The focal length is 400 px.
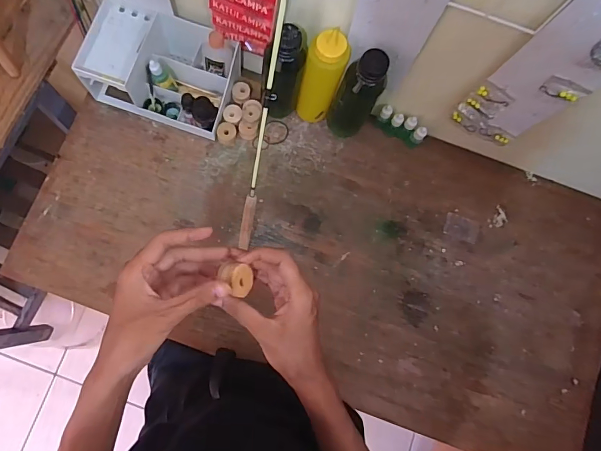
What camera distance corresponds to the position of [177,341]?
2.165ft

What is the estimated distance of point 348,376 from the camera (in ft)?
2.17

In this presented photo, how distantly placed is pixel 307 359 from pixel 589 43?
1.423 ft

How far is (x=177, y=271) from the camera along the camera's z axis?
405 mm

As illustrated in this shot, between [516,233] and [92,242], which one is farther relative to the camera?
[516,233]

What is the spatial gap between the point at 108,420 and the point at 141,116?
0.54 m

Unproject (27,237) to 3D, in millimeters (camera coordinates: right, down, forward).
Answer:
(-450, 21, 627)

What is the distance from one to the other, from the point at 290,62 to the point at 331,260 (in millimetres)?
321

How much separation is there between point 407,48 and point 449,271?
37.0 cm

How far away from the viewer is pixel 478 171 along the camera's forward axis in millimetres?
751

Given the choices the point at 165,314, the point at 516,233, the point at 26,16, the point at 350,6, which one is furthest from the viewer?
the point at 516,233

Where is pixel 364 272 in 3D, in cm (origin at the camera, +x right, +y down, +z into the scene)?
(10.6, 8.1, 70.1)

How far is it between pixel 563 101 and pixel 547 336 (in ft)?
1.30

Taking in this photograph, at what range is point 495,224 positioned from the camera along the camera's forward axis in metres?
0.74

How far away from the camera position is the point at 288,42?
1.830 ft

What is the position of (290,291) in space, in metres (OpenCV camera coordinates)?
(-0.010, 0.062, 0.376)

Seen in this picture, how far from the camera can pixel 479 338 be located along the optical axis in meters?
0.71

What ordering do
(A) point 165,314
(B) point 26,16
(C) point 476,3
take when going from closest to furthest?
1. (A) point 165,314
2. (C) point 476,3
3. (B) point 26,16

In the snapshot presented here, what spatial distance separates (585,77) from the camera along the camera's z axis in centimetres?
48.8

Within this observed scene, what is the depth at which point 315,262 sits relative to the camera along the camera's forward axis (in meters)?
0.70

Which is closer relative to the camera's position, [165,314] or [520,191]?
[165,314]

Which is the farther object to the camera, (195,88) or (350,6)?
(195,88)

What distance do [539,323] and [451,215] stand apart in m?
0.23
